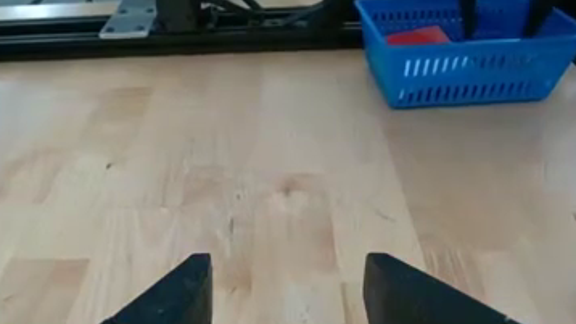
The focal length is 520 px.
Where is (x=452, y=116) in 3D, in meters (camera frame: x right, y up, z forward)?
(0.125, 0.034, 0.413)

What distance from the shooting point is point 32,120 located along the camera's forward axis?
0.417 m

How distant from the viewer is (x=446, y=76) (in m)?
0.405

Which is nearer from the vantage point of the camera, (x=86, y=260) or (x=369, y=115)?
(x=86, y=260)

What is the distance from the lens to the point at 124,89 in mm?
459

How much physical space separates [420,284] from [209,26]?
0.466 meters

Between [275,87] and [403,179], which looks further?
[275,87]

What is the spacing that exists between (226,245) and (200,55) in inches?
10.68

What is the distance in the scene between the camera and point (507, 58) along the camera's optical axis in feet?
1.310

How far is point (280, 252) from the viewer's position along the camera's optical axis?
11.56 inches

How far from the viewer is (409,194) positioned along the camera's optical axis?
33.7 cm

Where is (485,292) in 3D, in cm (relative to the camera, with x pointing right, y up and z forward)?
(9.9, -6.6, 27.1)

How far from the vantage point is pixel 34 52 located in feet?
1.678

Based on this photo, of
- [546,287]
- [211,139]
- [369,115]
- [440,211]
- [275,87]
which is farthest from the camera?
[275,87]

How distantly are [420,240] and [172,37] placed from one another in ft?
1.063

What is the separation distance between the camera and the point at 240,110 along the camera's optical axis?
42.7 cm

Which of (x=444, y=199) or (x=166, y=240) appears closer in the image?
(x=166, y=240)

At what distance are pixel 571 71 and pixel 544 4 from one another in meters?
0.099

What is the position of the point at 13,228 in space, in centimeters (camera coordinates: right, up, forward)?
(-17.1, -4.1, 30.9)

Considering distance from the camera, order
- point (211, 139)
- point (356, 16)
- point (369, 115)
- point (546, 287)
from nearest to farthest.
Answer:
point (546, 287)
point (211, 139)
point (369, 115)
point (356, 16)

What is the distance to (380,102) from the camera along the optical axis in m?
0.434

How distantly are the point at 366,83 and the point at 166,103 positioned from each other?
172 mm

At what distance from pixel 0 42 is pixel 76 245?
0.318 metres
